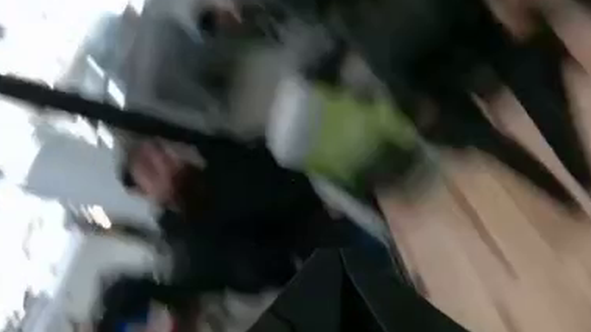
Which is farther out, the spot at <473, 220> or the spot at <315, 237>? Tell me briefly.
I think the spot at <315, 237>.
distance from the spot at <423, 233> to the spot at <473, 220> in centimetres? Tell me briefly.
I'd say 10.5 centimeters.
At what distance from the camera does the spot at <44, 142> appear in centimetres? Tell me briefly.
The camera is 429.9 centimeters from the spot at <44, 142>.
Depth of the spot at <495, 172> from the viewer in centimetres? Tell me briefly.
I'd say 56.9 centimeters.
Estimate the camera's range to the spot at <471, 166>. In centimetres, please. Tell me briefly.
The camera is 61.4 centimeters from the spot at <471, 166>.
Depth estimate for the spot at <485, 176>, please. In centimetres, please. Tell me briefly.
Roughly 58.1 centimeters.
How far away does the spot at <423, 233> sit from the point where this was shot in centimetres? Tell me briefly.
It's roughly 67.6 centimeters from the lens.
